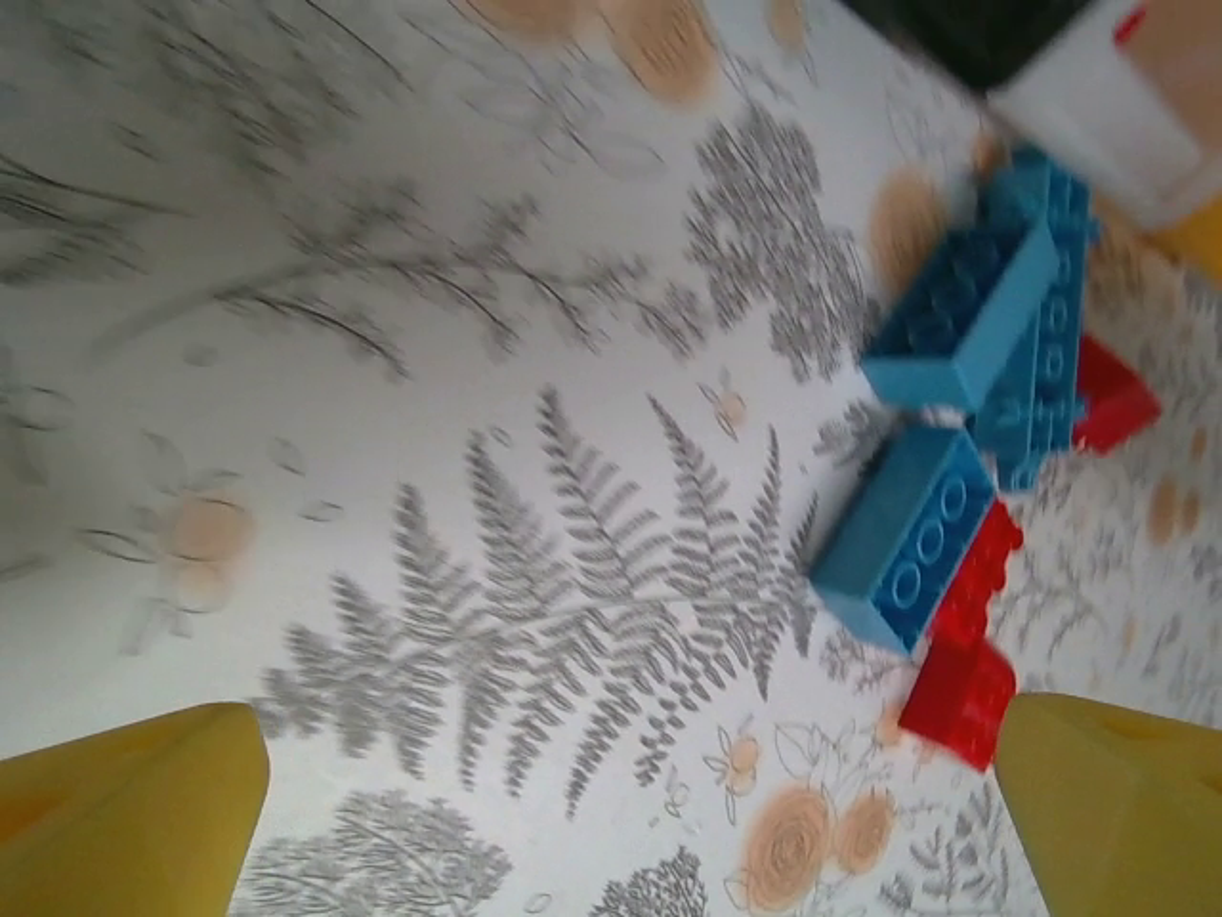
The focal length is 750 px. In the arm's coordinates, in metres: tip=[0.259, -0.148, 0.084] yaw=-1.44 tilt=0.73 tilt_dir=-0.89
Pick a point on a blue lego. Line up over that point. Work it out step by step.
Blue lego: pixel (884, 572)
Where the gripper would land: (416, 605)
Offset right in the image ~ 0.124 m
Offset up in the image ~ -0.008 m, ignoring height (the point only appears above the landing spot because of the viewpoint)
Image right, in the arm's axes = (cos(yaw), sin(yaw)) = (cos(-1.44), sin(-1.44)) = (0.130, -0.991)
Image up, in the arm's axes = (-sin(yaw), cos(yaw)) = (0.991, 0.130)
Move = offset right * image right + offset up * image up = 0.124 * (0.130, -0.991) + (-0.008) * (0.991, 0.130) = (0.008, -0.124) m
Target = tip + move = (0.259, -0.148) + (0.008, -0.124) = (0.267, -0.272) m
Distance to move = sqrt(0.008**2 + (-0.124)**2) = 0.124 m
Lined up already (within 0.02 m)? 0.124 >= 0.02, so no
